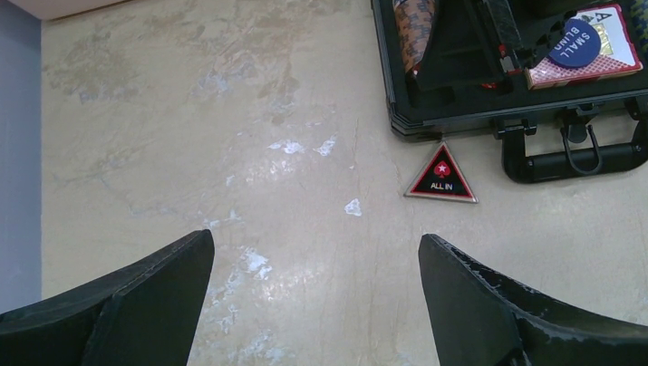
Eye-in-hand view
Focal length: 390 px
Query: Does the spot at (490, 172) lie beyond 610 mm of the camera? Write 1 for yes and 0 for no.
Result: 0
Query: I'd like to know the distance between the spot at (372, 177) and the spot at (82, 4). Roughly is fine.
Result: 411 mm
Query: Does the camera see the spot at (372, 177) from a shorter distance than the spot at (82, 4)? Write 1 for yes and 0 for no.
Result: 1
